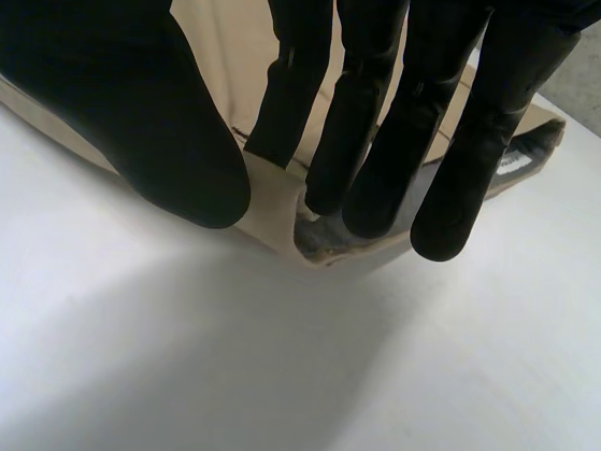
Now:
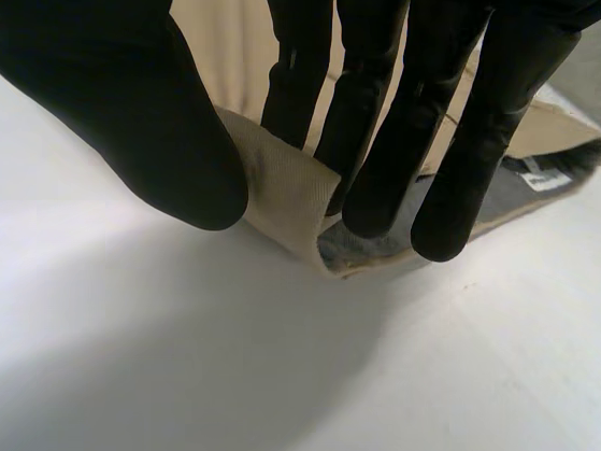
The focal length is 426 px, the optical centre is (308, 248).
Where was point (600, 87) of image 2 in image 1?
[563, 73]
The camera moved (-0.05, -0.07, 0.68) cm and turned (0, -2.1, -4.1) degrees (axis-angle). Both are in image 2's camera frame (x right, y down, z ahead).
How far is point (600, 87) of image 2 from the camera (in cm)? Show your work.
In image 1: (563, 73)
Lens distortion: small
Without the rotation = (563, 73) rotated by (0, 2.1, 4.1) degrees = (597, 89)
Parallax in x = 597 - 600 = -3 px, too small to triangulate
Depth: about 57.1 cm
